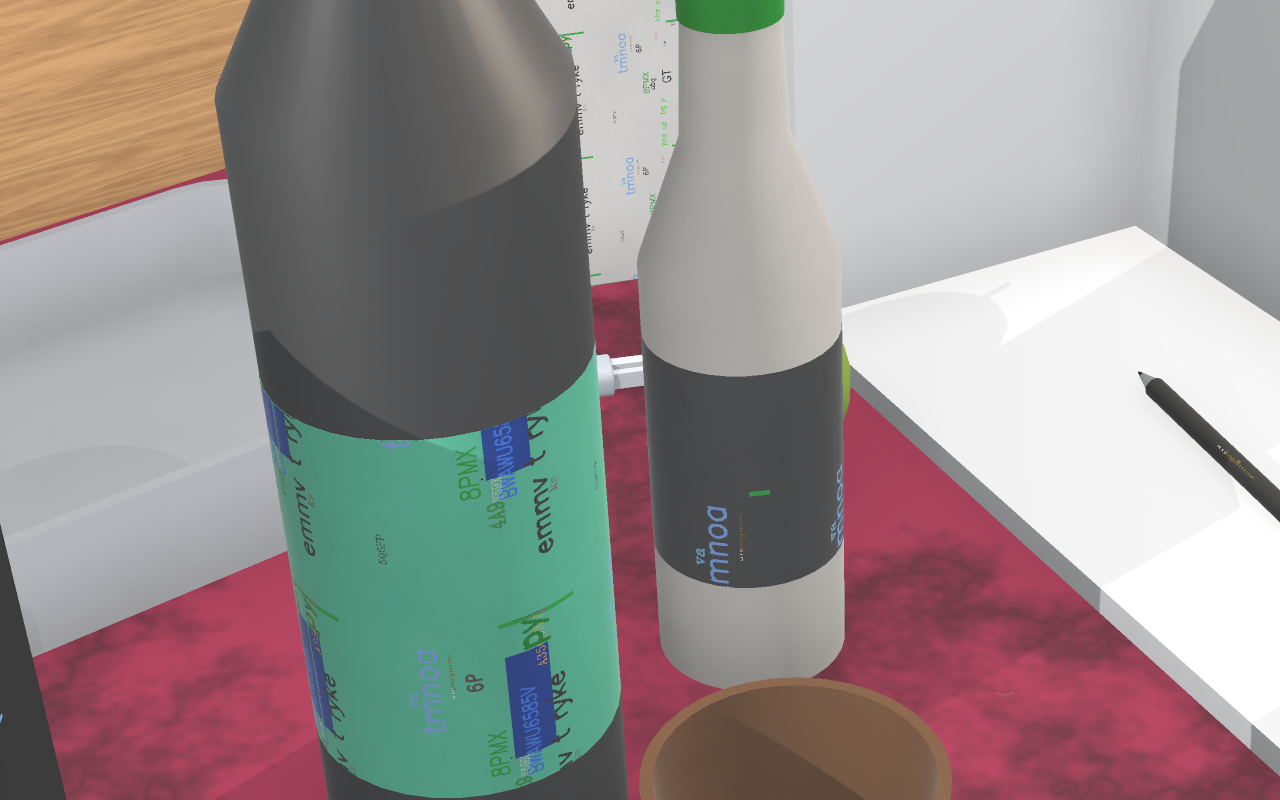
(1) Determine whether the bottle at (742, 368) is positioned at a distance of less than 60 inches from the camera. Write 1 for yes and 0 for no.
Solution: 1
(2) Which is farther out, the spot at (572, 147) or the spot at (1243, 412)?
Solution: the spot at (1243, 412)
(3) The spot at (681, 692) — depth, in inches? No need to be exact.
Solution: around 28 inches
